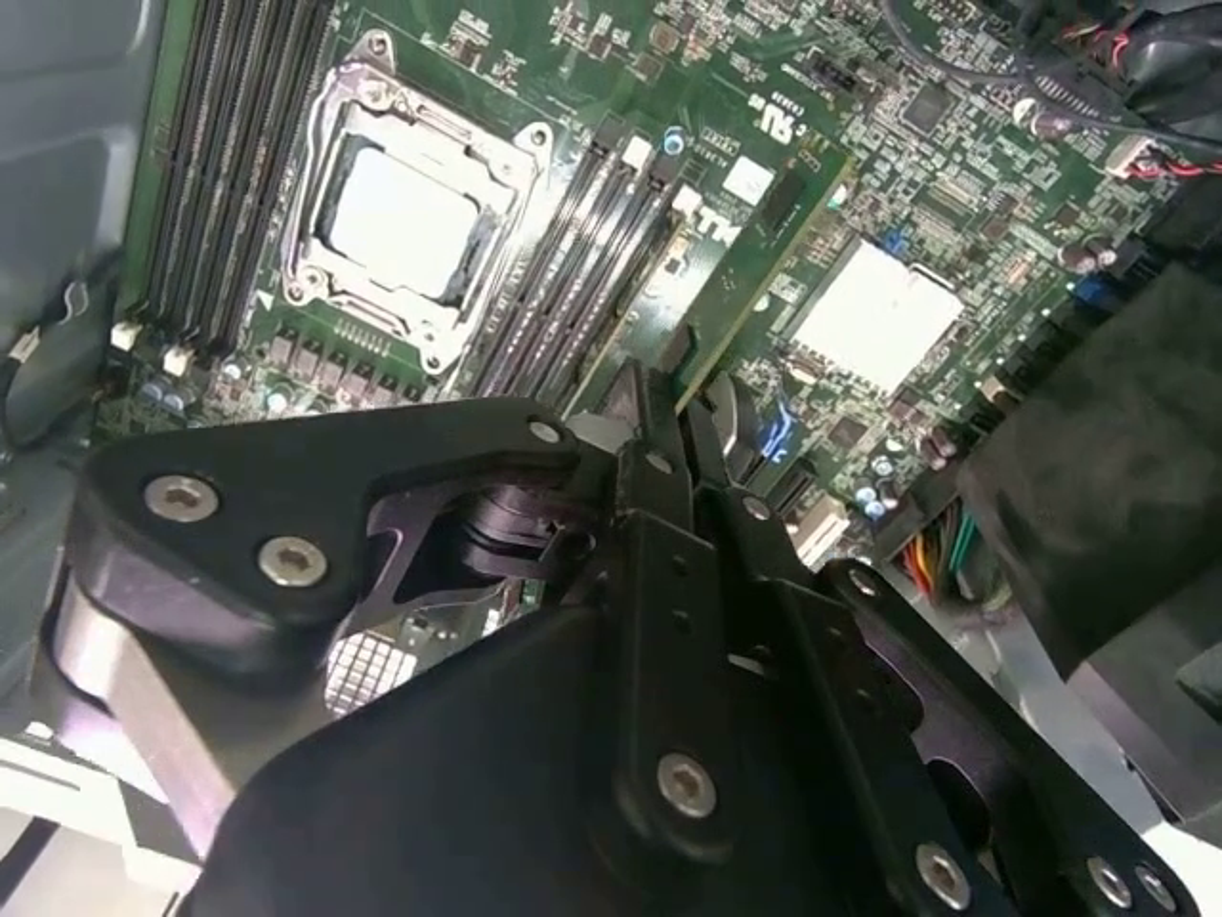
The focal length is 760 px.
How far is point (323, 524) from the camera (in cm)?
7.9
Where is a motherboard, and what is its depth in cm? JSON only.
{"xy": [405, 201], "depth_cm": 25.3}
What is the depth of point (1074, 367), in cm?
24.2
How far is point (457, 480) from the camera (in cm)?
10.0
